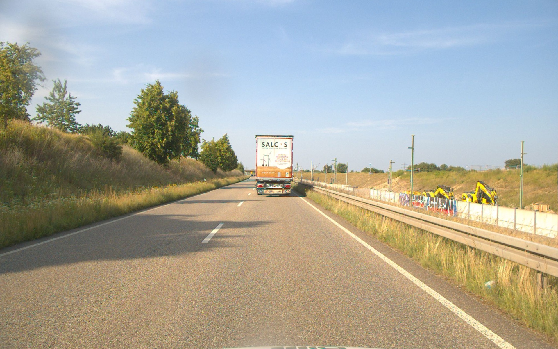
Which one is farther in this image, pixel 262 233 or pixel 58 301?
pixel 262 233

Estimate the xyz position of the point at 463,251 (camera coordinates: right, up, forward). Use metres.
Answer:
(3.28, -1.38, 8.56)

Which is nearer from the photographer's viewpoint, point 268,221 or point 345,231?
point 345,231

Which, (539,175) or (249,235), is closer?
(249,235)

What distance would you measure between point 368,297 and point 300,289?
2.96ft

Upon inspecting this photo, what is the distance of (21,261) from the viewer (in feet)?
27.7

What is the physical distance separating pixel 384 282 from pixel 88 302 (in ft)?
13.1

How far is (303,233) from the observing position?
1257cm

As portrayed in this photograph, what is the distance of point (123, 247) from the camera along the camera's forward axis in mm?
9981

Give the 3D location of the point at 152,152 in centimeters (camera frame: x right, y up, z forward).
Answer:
(-1304, 183, 4675)

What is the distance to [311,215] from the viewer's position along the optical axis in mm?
17968

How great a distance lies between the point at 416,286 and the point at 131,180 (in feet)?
95.7

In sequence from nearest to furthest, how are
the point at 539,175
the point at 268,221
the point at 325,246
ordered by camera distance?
the point at 325,246
the point at 268,221
the point at 539,175

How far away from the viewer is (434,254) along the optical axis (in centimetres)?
845

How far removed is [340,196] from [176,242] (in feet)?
39.6

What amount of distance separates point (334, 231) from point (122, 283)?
740 cm

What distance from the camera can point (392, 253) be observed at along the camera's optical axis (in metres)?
9.41

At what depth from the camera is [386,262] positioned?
843cm

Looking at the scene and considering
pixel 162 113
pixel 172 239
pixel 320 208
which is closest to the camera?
pixel 172 239

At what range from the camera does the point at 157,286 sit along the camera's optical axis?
648 centimetres

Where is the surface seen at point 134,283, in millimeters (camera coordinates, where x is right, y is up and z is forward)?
(-2109, -1499, 6633)

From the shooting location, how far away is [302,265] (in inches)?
320

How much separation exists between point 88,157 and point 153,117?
17.5m
